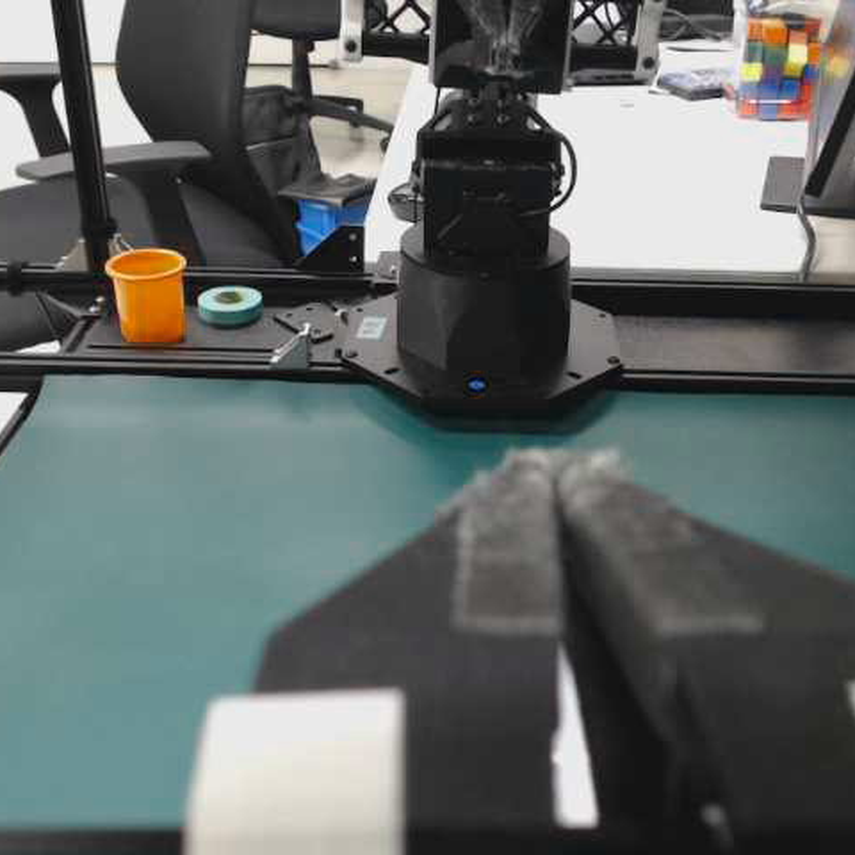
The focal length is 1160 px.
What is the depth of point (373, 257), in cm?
106.5
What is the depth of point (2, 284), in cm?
98.3
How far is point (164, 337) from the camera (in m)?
0.879
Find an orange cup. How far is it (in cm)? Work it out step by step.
Location: (148, 294)
Opposite edges: (114, 296), (184, 296)
Size in pixels = 184 - 114 = 70 px
True size ≈ 5.1 cm
Depth = focal length × true size / size in pixels = 1160 × 5.1 / 70 = 84.5 cm
